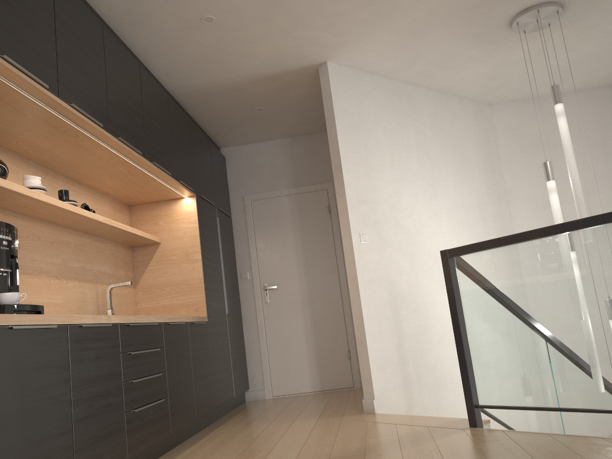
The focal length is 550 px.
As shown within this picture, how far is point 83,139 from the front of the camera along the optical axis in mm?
3160

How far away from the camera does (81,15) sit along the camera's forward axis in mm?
3034

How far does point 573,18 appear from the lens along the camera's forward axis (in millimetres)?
4168

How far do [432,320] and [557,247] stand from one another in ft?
6.19

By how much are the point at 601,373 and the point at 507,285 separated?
0.61 meters

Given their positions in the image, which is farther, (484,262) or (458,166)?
(458,166)

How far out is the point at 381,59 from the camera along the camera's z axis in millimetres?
4440

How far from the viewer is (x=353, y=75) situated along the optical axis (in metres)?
4.51

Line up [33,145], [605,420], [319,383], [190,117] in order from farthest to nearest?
[319,383], [190,117], [605,420], [33,145]

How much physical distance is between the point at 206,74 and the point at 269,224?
195 cm

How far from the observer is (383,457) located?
264 cm

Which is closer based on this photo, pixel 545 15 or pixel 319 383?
pixel 545 15

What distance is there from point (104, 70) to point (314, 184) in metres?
2.95

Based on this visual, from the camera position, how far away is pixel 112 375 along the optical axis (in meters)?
2.80

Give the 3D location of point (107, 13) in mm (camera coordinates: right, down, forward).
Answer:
(-1223, -1328, 3387)

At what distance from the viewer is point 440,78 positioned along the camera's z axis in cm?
495

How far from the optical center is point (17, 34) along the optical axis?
2.39 meters

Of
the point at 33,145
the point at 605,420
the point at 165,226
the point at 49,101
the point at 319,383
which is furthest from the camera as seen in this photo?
the point at 319,383

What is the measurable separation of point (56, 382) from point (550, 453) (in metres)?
2.12

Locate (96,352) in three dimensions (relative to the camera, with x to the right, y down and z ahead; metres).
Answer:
(-1.02, 0.60, 2.66)

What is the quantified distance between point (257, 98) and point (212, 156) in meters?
0.89

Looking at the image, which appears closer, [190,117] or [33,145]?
[33,145]

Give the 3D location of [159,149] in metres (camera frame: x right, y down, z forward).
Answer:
(-1.06, -0.58, 3.98)
